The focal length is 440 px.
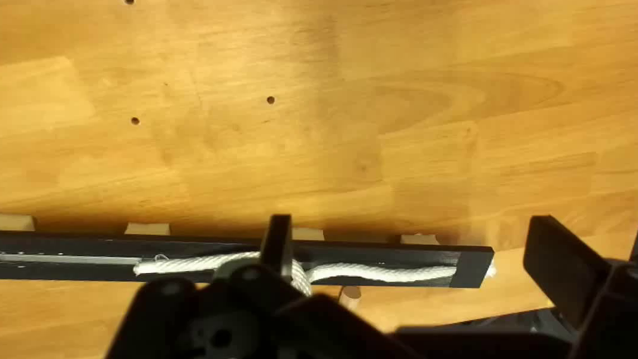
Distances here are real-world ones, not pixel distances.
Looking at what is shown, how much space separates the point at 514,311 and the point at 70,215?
0.706m

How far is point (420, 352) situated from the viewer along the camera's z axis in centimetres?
8.6

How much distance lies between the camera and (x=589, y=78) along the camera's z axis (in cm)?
53.9

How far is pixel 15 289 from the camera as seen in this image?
62.9 centimetres

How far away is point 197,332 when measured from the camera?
10.9 cm

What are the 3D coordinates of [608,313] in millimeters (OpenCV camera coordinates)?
(61, 28, 90)

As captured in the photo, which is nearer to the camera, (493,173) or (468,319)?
(493,173)

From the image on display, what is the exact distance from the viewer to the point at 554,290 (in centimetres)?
13.9

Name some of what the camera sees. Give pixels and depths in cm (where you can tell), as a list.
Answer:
- tabletop [364,163]: 57.5 cm
- rope [387,274]
- black bar [65,243]: 53.0 cm

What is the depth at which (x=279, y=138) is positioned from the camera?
54.7cm

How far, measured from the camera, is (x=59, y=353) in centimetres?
70.3

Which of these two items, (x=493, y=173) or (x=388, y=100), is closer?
(x=388, y=100)

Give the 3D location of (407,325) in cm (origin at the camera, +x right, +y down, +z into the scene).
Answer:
(15.2, 24.9, 74.4)

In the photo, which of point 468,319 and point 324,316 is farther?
point 468,319

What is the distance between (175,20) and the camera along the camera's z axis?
1.540ft

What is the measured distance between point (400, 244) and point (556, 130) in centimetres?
25.5

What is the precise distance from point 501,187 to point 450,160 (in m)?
0.093

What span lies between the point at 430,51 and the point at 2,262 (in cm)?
56.6
